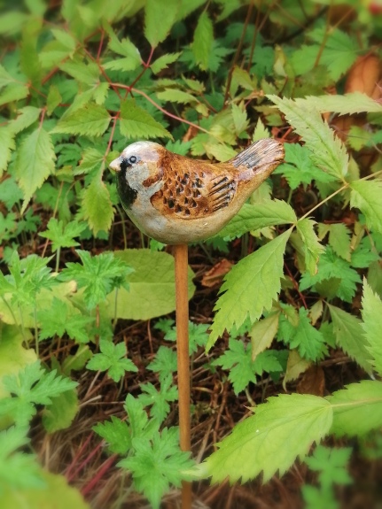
Judging by depth only, is the wooden dowel at (183, 358) nearer to the viewer than the surface at (77, 370)? Write 1 for yes and 0 for no.
Answer:
1
Is the bird figurine at (188, 188) more distant from the camera than 20cm? Write 1 for yes and 0 for no.
Answer:
1
Does the green leaf at (270, 438) fall at a range of less than 23cm from the camera? Write 1 for yes and 0 for no.
Answer:
0
what is distance of the surface at (300, 430) to the camera
Answer:
48.9cm
How far back from the lens is the surface at (294, 428)?
Answer:
49.1cm
distance camera the surface at (227, 170)
Answer:
50.3cm
